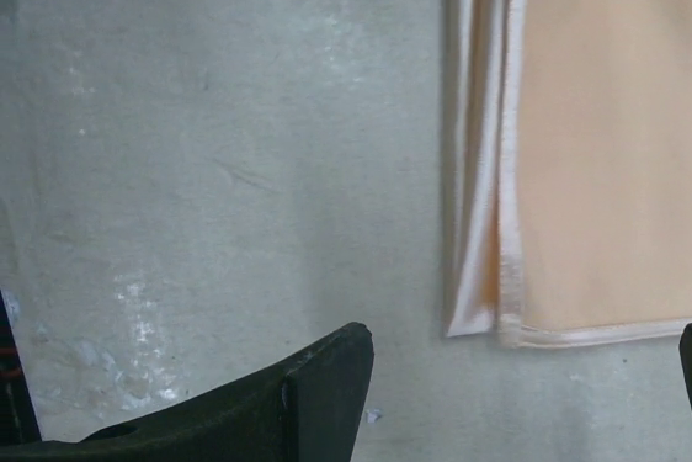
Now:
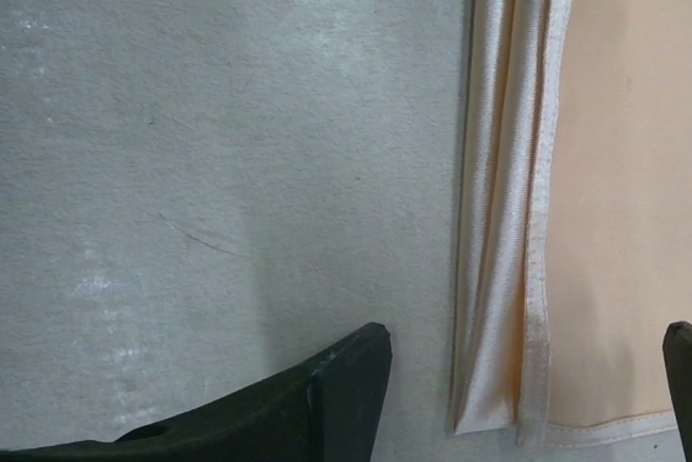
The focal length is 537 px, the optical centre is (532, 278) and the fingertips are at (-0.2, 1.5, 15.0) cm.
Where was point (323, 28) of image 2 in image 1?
[332, 12]
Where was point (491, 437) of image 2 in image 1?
[478, 337]
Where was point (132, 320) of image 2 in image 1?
[192, 241]
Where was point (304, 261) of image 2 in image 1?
[323, 196]
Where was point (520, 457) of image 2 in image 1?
[503, 359]
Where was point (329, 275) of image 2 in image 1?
[343, 207]
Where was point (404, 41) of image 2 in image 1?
[396, 20]
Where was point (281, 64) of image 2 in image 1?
[301, 41]
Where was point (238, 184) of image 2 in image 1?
[271, 135]
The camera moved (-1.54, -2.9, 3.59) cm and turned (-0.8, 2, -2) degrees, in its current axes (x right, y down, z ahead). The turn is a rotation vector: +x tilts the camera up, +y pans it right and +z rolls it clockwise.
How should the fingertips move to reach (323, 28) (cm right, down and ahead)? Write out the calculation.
Match in image 1: (332, 12)
Lens distortion: small
With the camera's turn undone = (332, 12) rotated by (0.8, -2, 2) degrees = (319, -8)
Disparity in y = -8 - 28 = -36 px
Pixels from centre = -8 - 278 = -286 px
Depth = (focal length * move down - pixels from centre * move ahead) / disparity = (537 * (-2.9) - (-286) * 3.59) / (-36) = (-1557.3 - (-1026.74)) / (-36) = -530.56 / (-36) = 14.7 cm
Right of the camera = (x - centre x) * depth / focal length = (323 - 532) * 14.7 / 537 = -5.7 cm
Down from the camera = (y - centre y) * depth / focal length = (28 - 278) * 14.7 / 537 = -6.8 cm
Offset = (right, down, depth) - fingertips = (-5.7, -6.8, 14.7) - (-0.2, 1.5, 15.0) = (-5.5, -8.3, -0.3) cm
Would the fingertips close on that exact spot? no
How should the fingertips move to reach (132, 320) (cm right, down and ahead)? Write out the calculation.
Match in image 1: (192, 241)
Lens distortion: small
With the camera's turn undone = (192, 241) rotated by (0.8, -2, 2) degrees = (166, 220)
Disparity in y = 220 - 320 = -100 px
Pixels from centre = 220 - 278 = -58 px
Depth = (focal length * move down - pixels from centre * move ahead) / disparity = (537 * (-2.9) - (-58) * 3.59) / (-100) = (-1557.3 - (-208.22)) / (-100) = -1349.08 / (-100) = 13.5 cm
Right of the camera ≈ -10.2 cm
Down from the camera ≈ 1.1 cm
Offset = (right, down, depth) - fingertips = (-10.2, 1.1, 13.5) - (-0.2, 1.5, 15.0) = (-10.0, -0.4, -1.5) cm
Would the fingertips close on that exact spot? no
